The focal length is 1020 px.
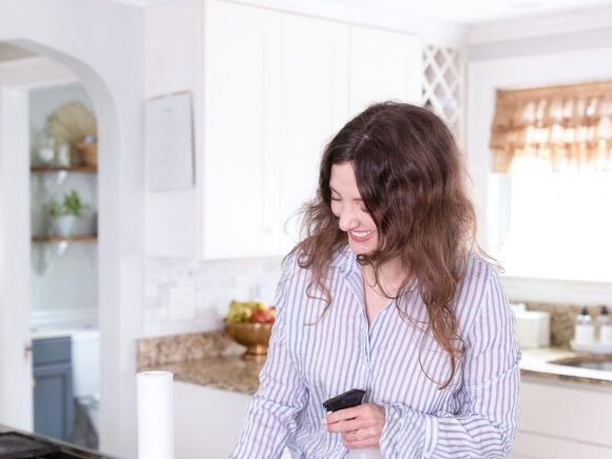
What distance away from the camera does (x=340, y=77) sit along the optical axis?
4.21 metres

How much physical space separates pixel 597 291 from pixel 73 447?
8.90 ft

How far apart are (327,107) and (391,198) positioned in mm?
2434

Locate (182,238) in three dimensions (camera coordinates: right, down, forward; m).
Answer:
(-0.47, 0.04, 3.81)

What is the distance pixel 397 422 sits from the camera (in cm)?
170

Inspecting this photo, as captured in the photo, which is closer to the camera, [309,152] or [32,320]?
[309,152]

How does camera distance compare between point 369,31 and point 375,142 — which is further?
point 369,31

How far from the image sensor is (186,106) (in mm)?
3751

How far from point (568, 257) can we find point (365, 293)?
9.62 ft

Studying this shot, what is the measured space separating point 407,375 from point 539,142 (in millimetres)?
2975

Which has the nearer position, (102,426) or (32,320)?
(102,426)

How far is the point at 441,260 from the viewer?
1795 millimetres

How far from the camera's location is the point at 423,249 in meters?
1.79

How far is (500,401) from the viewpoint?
1779 millimetres

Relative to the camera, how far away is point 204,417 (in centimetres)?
371

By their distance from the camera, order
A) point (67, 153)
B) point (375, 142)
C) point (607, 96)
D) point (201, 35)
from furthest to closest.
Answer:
point (67, 153) > point (607, 96) > point (201, 35) > point (375, 142)

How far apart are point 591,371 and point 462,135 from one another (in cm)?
148

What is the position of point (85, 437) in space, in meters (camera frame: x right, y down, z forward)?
(-1.20, 1.14, 5.46)

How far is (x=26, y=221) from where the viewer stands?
488 centimetres

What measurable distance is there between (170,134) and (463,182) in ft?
7.07

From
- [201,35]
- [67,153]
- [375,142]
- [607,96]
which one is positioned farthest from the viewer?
[67,153]

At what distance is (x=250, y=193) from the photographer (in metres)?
3.91

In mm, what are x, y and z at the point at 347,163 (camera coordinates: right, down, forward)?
(72, -115, 1793)
